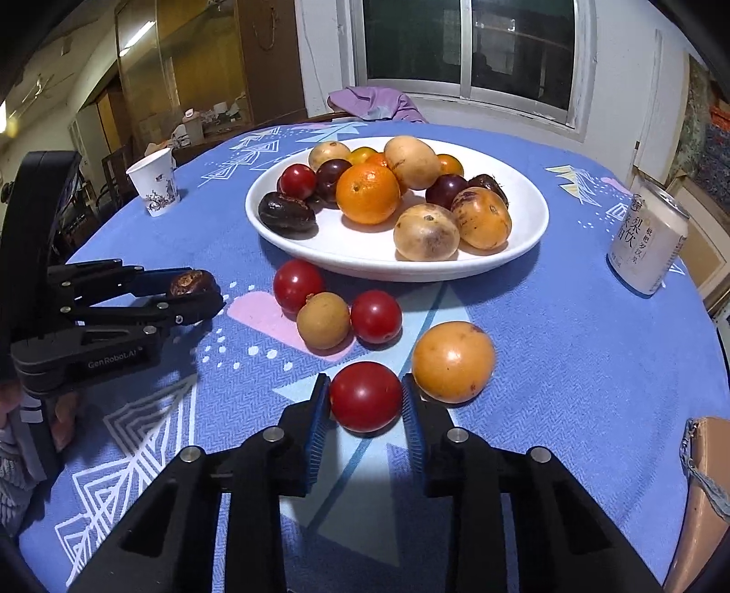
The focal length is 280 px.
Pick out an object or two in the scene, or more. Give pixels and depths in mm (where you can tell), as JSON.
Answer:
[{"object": "cherry tomato", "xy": [365, 396], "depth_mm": 106}, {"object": "white oval dish", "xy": [525, 237]}, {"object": "yellow-orange fruit", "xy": [453, 361], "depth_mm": 112}]

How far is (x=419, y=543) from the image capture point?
84mm

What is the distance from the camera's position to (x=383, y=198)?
0.183 m

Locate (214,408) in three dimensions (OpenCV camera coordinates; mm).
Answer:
(-82, 52, 129)

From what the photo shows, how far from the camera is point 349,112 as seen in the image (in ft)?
3.038

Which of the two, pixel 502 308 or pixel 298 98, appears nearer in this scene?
pixel 502 308

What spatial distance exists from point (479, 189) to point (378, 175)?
0.232ft

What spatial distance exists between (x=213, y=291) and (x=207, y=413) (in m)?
0.081

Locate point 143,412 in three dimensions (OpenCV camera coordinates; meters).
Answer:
(-0.137, 0.062, 0.124)

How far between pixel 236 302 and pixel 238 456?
13.2 cm

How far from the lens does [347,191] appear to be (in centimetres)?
18.6

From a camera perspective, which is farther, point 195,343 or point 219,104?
point 219,104

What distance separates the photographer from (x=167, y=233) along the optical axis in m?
0.258

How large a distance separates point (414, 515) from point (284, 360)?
4.05 inches

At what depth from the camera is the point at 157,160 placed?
0.810ft

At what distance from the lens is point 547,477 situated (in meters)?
0.054

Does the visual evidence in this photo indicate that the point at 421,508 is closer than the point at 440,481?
No

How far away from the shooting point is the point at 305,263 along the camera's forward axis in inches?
6.12
